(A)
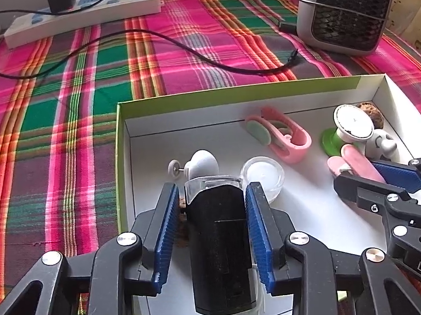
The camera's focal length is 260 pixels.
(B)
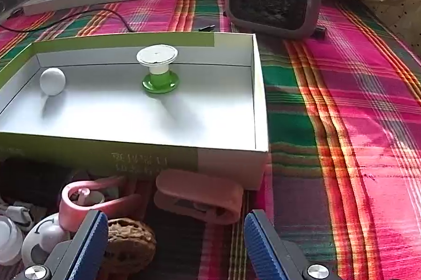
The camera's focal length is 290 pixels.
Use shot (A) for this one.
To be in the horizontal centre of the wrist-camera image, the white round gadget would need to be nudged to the left.
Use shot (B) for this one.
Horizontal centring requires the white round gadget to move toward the right.
